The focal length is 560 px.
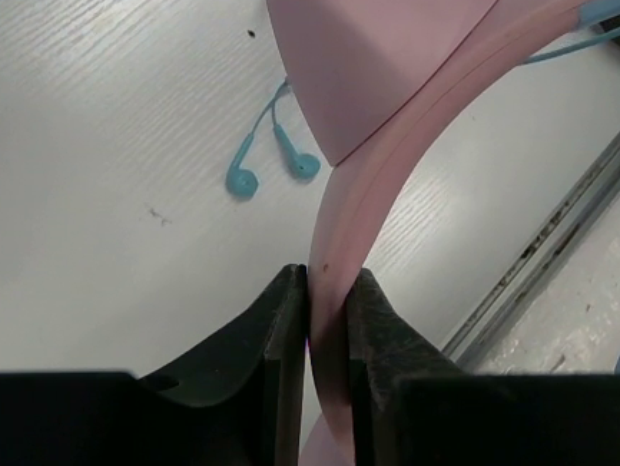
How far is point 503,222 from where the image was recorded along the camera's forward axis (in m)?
0.386

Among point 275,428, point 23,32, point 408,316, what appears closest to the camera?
point 275,428

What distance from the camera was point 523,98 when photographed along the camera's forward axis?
1.262 feet

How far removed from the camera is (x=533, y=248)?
39.6 cm

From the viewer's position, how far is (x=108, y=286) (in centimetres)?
30.9

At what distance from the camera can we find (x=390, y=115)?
108 millimetres

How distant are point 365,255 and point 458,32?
4.9 cm

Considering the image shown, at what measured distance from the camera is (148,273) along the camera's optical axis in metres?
0.315

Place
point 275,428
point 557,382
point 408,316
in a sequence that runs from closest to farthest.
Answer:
point 557,382 < point 275,428 < point 408,316

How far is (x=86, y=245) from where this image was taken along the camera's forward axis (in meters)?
0.304

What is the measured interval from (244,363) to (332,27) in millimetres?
66

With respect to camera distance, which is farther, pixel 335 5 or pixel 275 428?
pixel 335 5

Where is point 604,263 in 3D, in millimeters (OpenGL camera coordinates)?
(227, -23, -415)

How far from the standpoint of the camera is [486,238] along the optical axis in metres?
0.383

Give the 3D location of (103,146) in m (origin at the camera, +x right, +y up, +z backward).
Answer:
(-0.109, 0.046, -0.304)

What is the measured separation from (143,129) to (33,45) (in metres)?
0.067

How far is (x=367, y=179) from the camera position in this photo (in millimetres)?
113

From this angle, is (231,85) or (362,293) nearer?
(362,293)

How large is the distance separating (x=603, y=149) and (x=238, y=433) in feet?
1.399

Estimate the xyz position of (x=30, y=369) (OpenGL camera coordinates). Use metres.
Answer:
(-0.145, -0.071, -0.303)

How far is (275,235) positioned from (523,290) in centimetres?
18.8

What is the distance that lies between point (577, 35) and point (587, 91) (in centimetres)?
4.2
